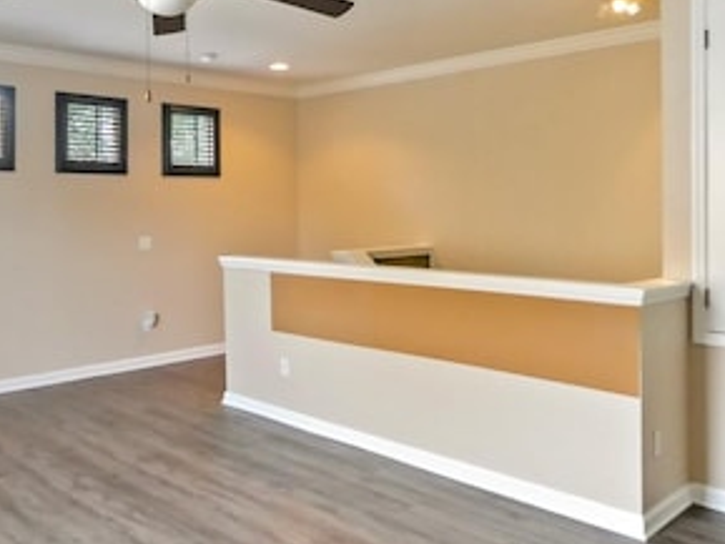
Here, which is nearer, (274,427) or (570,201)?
(274,427)

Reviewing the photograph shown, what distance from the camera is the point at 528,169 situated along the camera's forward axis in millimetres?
6018

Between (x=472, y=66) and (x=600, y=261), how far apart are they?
1.99 metres

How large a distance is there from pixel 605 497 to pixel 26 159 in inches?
190

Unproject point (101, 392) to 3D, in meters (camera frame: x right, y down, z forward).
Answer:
(-2.09, 0.95, 5.61)

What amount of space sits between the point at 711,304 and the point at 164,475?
2.91 m

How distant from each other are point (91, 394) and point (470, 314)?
128 inches

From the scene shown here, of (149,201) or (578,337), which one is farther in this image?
(149,201)

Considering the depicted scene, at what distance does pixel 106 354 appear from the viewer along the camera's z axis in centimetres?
624

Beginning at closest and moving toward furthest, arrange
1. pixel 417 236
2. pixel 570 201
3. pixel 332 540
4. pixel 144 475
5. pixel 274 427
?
1. pixel 332 540
2. pixel 144 475
3. pixel 274 427
4. pixel 570 201
5. pixel 417 236

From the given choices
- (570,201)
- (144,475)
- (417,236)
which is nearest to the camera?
(144,475)

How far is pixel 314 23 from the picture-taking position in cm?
504

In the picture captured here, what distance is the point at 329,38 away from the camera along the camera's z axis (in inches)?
218

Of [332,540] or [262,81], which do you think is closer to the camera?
[332,540]

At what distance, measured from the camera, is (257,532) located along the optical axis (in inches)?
128

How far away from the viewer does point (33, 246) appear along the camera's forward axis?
5.72 meters

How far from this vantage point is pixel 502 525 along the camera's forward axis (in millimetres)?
3415

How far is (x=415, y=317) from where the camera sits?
4.11 metres

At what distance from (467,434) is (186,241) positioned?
151 inches

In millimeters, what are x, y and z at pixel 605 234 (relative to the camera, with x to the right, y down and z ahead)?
(1797, -291, 5652)

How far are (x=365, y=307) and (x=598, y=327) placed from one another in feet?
4.68

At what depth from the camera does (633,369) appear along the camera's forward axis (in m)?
3.34

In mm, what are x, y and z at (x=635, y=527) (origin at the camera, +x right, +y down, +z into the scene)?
(1171, 1110, 3333)
